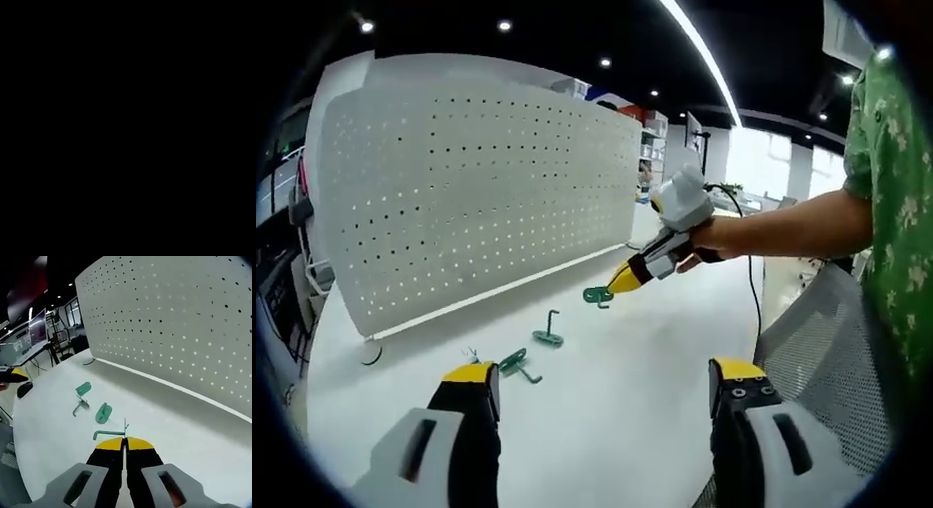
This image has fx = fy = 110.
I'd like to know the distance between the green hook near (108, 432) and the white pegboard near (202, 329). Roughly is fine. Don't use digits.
Twenty-five centimetres
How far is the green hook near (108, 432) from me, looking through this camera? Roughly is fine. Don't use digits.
Eighteen centimetres
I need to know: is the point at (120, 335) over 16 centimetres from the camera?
Yes
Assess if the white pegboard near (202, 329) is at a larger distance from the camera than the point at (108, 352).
No
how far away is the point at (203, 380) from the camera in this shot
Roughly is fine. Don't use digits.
Nineteen centimetres
